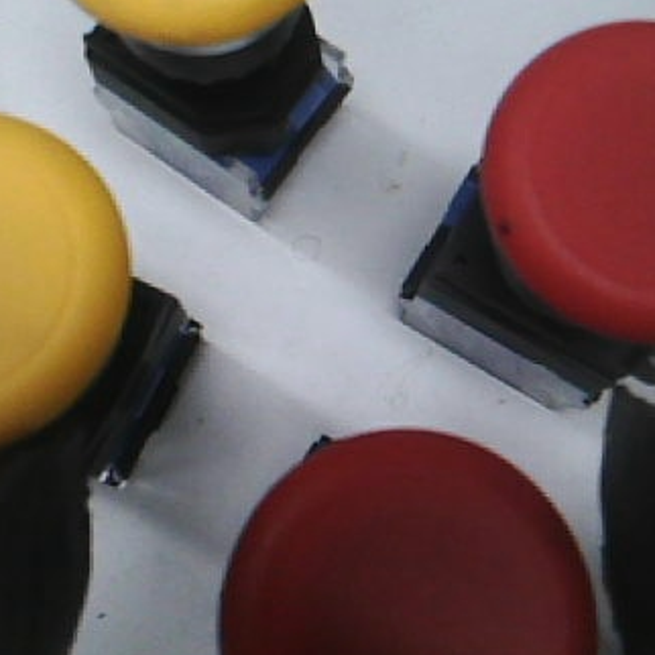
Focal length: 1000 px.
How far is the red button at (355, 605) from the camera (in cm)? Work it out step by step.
True size ≈ 3.7 cm
Opposite edges: (222, 605), (592, 605)
Size in the image = 592 − 222 = 370 px
Depth = focal length × true size / size in the image = 1000 × 3.7 / 370 = 10.0 cm
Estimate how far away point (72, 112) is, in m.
0.192
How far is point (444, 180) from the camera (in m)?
0.191
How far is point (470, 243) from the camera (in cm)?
14.7
